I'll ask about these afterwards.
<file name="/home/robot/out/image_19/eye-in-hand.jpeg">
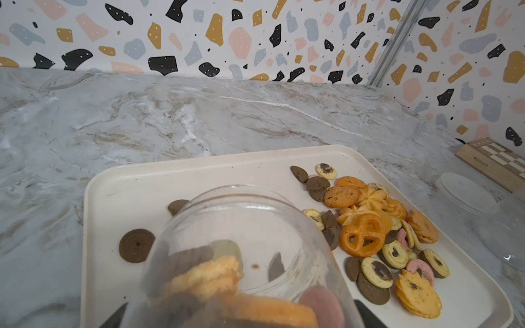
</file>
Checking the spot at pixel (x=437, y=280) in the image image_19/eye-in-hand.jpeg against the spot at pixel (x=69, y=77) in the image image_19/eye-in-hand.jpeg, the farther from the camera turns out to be the spot at pixel (x=69, y=77) in the image image_19/eye-in-hand.jpeg.
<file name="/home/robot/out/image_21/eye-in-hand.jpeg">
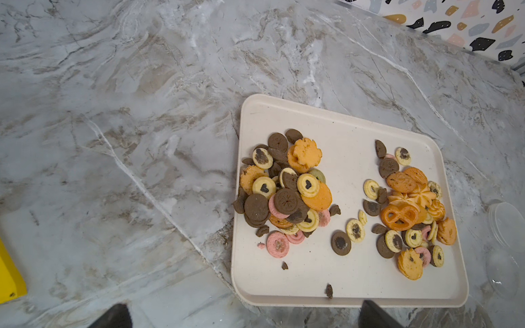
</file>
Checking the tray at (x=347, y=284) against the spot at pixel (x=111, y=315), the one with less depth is the spot at pixel (x=111, y=315).
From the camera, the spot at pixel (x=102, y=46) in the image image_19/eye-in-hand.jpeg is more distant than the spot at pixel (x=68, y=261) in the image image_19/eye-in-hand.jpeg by 243 mm.
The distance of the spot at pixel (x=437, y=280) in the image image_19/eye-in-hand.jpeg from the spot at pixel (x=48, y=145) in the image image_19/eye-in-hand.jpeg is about 453 mm.
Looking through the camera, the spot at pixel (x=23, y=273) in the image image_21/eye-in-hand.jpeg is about 195 mm away.
